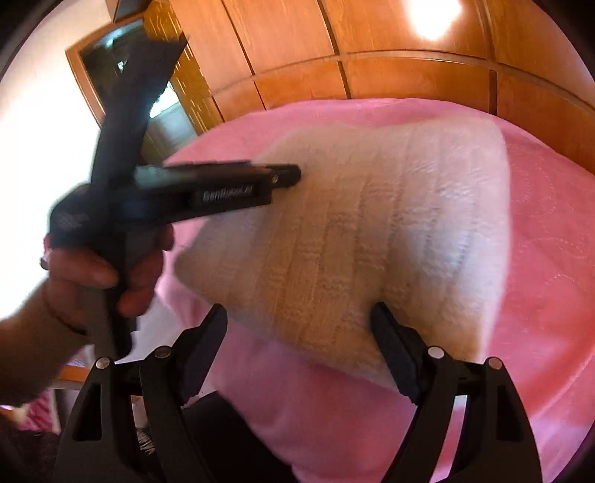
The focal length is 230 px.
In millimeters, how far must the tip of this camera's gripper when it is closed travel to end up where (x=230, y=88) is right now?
903

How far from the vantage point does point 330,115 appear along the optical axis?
1.296 ft

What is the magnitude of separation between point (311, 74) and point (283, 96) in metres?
0.147

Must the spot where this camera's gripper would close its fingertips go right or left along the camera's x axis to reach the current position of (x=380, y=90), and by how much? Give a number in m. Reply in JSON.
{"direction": "right", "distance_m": 0.187}

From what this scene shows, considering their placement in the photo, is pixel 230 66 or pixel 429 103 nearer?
pixel 429 103

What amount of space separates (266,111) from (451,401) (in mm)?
674

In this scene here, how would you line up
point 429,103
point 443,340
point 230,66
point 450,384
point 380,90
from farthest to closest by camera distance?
1. point 230,66
2. point 380,90
3. point 429,103
4. point 443,340
5. point 450,384

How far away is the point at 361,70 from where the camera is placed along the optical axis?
0.393 meters

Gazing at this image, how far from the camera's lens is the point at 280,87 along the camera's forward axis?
0.570 meters

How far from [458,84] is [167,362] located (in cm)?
54.5

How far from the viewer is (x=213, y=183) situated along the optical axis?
0.321 feet

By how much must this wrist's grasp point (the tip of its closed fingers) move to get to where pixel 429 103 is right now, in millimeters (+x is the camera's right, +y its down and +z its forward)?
(238, -303, 176)

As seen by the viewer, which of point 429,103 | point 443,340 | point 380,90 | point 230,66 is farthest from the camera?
point 230,66

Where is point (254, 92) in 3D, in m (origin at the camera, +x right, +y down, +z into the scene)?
(-0.154, -0.542, 0.648)

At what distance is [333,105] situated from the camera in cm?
42.1

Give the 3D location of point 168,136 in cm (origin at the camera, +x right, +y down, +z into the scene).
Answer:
(-174.0, -150.9, 242.7)

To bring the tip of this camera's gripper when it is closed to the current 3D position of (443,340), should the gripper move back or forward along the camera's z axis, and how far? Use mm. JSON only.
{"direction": "back", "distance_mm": 40}

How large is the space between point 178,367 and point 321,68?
0.641m

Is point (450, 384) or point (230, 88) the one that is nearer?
point (450, 384)

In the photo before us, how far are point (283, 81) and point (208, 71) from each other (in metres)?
0.398

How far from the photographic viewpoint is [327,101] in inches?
18.19

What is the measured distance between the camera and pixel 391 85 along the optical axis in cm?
37.8

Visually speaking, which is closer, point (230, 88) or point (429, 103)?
point (429, 103)

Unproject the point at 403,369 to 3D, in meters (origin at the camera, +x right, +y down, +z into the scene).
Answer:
(0.040, 0.047, 0.073)

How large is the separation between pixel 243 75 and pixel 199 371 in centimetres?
85.0

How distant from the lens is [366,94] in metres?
0.439

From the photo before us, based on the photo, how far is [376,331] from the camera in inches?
3.95
